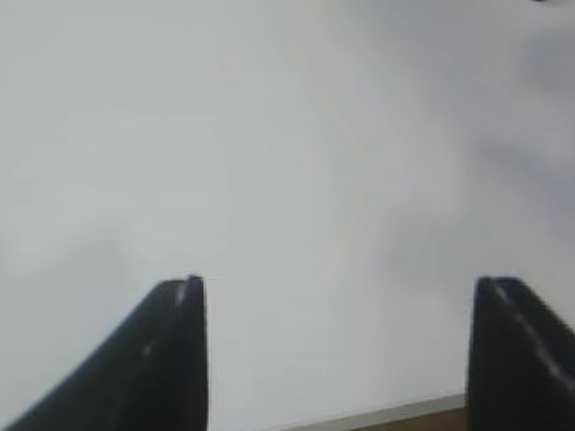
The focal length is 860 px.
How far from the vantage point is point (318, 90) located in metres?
0.321

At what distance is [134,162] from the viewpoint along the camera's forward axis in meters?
0.307

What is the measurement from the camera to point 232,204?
297 mm

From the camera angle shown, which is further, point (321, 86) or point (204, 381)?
point (321, 86)

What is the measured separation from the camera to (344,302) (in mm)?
278

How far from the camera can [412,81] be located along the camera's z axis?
0.322 metres

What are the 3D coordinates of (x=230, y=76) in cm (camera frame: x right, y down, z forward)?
(-2.2, -5.3, 32.5)

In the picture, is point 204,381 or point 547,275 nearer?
point 204,381

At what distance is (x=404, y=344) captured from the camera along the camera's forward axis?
10.67 inches

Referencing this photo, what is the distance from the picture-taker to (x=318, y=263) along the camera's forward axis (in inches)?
11.24

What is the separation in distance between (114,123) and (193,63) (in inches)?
1.53

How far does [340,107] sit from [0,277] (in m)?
0.130

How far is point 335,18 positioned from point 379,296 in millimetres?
122

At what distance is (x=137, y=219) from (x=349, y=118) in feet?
0.276

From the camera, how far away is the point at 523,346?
9.7 cm

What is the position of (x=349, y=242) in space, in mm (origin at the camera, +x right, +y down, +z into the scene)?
(21, 9, 289)

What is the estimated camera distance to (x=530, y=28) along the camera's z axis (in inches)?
13.16

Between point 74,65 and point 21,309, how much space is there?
99 millimetres

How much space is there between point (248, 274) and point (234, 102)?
0.231ft

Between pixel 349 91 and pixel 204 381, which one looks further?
pixel 349 91

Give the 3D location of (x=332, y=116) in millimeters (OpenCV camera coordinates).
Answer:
(16, -36, 315)
